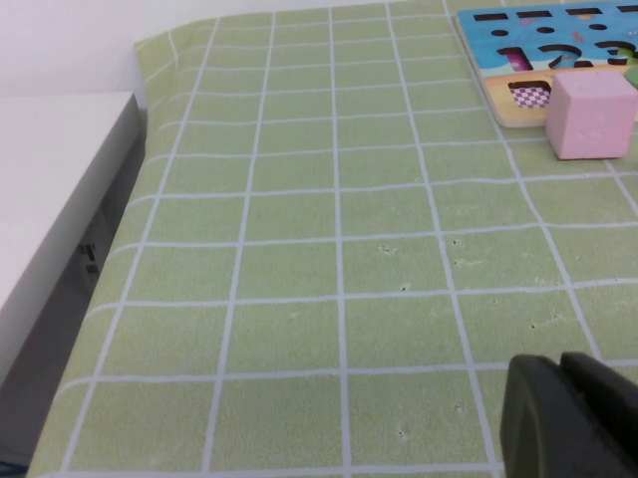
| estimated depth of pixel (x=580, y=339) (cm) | 24.2 |
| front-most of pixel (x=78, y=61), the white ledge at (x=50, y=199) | white ledge at (x=50, y=199) |
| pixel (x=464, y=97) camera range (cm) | 40.3 |
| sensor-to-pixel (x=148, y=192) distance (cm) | 34.0 |
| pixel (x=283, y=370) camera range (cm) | 23.7 |
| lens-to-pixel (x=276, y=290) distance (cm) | 27.3 |
